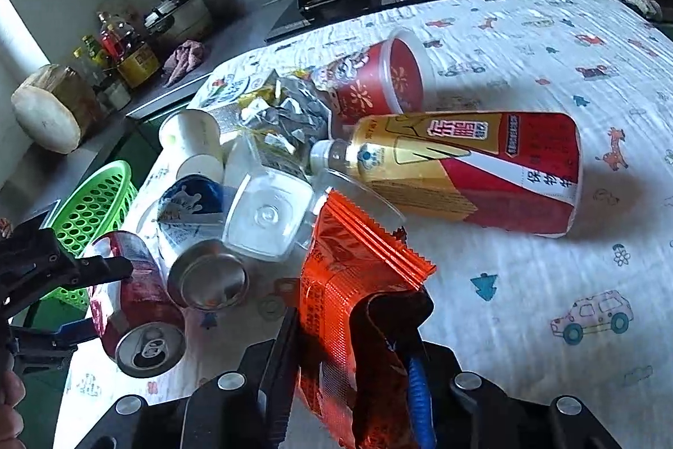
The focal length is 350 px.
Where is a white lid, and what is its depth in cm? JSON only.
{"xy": [269, 204], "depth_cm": 20.1}
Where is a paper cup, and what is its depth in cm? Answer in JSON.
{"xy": [388, 77], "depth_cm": 23.6}
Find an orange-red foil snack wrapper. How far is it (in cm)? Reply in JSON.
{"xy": [353, 382], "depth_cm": 9.2}
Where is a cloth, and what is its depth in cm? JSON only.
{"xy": [185, 57], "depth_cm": 75.4}
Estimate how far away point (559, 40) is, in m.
0.32
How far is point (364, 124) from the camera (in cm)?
21.6
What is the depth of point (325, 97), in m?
0.27
